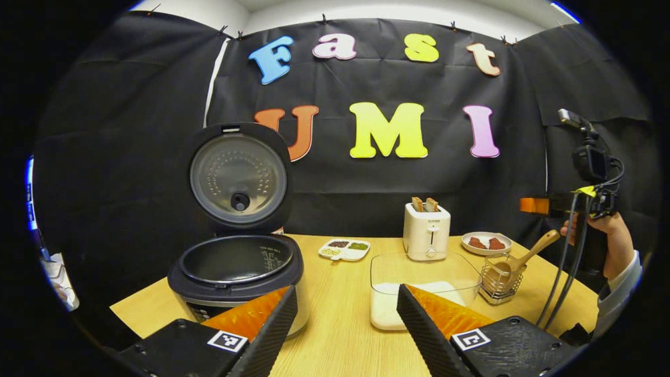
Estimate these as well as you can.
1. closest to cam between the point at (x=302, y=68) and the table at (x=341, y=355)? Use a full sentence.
In this photo, of the point at (x=302, y=68) and the table at (x=341, y=355), the one closer to the camera is the table at (x=341, y=355).
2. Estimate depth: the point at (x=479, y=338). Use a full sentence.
Relative to the camera, the point at (x=479, y=338) sits at a depth of 5.1 cm.
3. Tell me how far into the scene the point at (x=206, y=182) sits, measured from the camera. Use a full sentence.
Along the camera's viewing axis, the point at (x=206, y=182) is 36.9 cm out.
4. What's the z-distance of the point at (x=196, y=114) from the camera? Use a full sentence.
The distance between the lens and the point at (x=196, y=114) is 87.4 cm.
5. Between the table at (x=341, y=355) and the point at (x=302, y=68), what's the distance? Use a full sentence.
The segment joining the table at (x=341, y=355) and the point at (x=302, y=68) has a length of 119.0 cm.
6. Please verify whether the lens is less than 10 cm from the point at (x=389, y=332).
no
